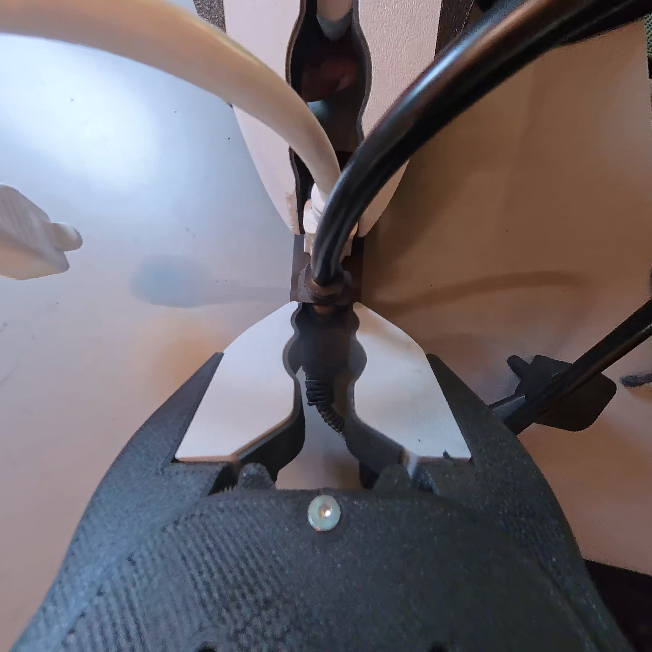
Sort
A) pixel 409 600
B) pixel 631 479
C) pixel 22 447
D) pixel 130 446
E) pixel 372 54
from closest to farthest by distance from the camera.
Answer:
pixel 409 600 → pixel 130 446 → pixel 372 54 → pixel 22 447 → pixel 631 479

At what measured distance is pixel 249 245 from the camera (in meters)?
0.17

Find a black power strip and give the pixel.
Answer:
(296, 275)

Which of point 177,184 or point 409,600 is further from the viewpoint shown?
point 177,184

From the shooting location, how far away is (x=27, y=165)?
16.3 centimetres

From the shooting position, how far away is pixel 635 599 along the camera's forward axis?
0.530ft

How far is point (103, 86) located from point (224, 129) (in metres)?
0.08

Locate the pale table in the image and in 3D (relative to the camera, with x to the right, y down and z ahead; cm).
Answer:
(106, 388), at (-13.1, 3.7, 16.3)

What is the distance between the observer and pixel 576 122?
184 millimetres

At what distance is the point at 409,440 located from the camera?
6.7cm

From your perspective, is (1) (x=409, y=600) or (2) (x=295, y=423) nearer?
(1) (x=409, y=600)

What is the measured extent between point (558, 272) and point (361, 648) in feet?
0.73

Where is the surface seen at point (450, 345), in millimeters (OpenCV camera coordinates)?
(80, 13, 176)

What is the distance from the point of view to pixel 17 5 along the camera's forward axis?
0.03 meters

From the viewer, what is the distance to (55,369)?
0.16 m

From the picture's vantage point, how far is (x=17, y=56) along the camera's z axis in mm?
164

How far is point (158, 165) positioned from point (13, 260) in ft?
0.34

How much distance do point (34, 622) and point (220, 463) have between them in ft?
0.10

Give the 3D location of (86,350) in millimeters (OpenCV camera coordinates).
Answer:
(-143, 15, 163)
